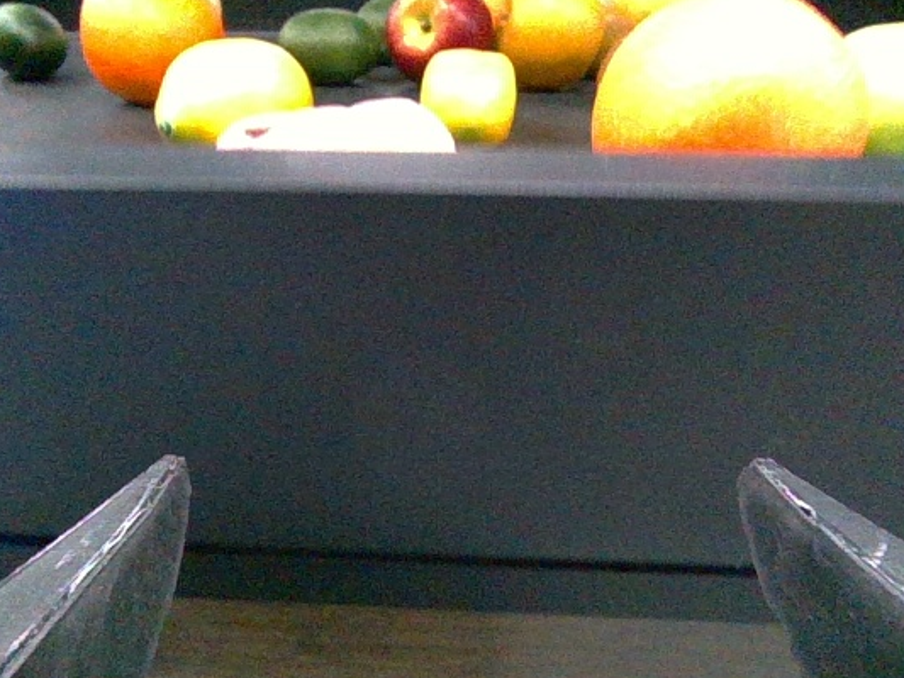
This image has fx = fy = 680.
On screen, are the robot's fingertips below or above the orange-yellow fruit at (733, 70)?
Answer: In the 2D image, the robot's fingertips are below the orange-yellow fruit at (733, 70).
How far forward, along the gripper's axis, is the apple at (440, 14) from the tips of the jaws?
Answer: 44.3 centimetres from the fingertips.
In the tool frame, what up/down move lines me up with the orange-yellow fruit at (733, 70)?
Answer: It's 3.6 centimetres up.
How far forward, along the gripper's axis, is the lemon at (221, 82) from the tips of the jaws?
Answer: 29.5 centimetres from the fingertips.
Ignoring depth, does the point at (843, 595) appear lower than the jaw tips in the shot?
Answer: Yes.
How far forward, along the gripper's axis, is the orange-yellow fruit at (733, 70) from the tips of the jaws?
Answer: 14.8 centimetres from the fingertips.
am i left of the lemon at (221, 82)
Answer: No.
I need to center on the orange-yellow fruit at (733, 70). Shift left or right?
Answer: Going by the photo, right.
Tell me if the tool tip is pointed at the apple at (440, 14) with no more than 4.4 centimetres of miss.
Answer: Yes.
